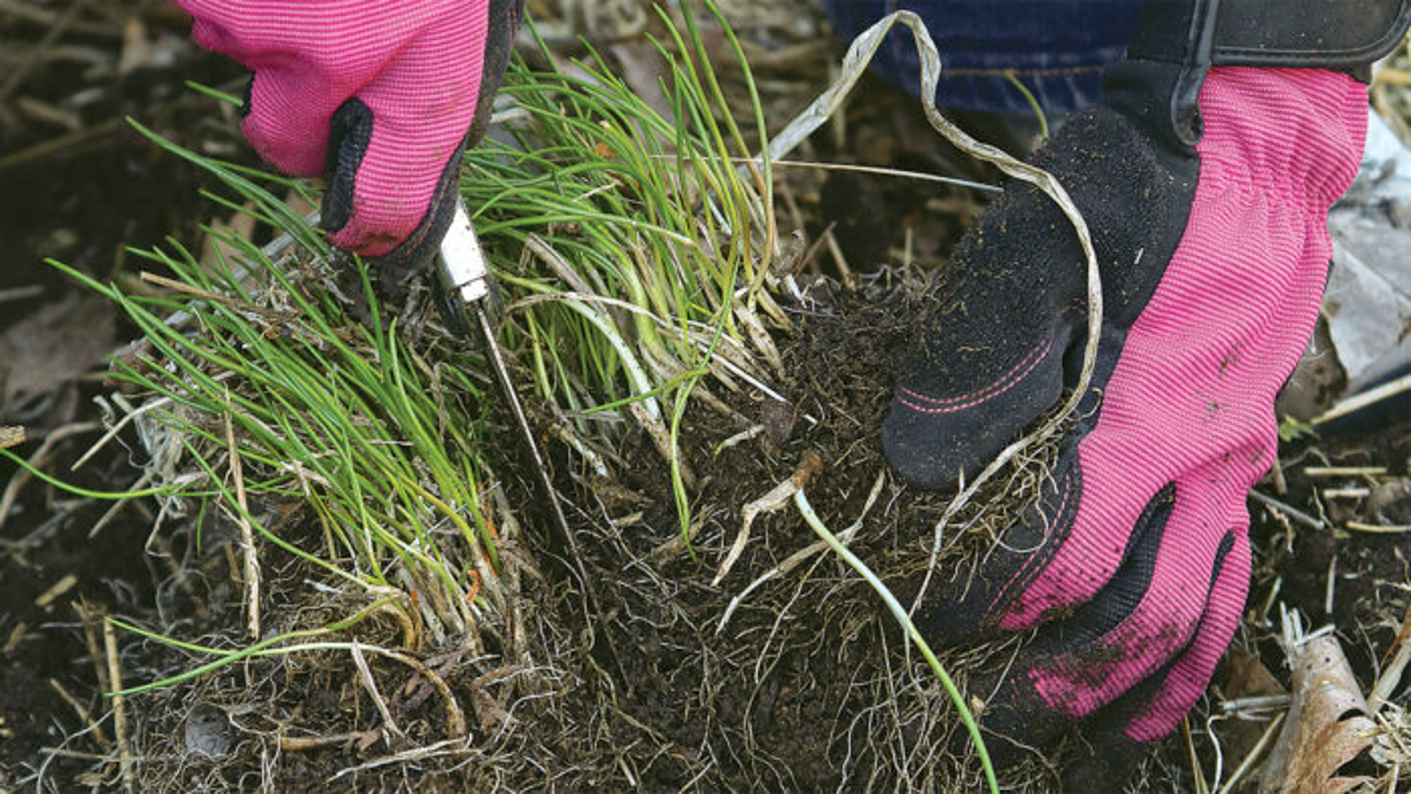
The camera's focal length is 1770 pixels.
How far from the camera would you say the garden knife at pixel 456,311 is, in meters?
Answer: Close to 0.434 m.
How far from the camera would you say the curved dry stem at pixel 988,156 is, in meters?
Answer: Close to 0.428 m.
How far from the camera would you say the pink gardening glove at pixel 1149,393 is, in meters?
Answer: Close to 0.436 m.
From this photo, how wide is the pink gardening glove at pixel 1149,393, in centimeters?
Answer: About 8.8 cm across.
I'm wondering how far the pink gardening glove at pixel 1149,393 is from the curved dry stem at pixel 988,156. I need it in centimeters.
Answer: About 7.1 cm, straight-line.
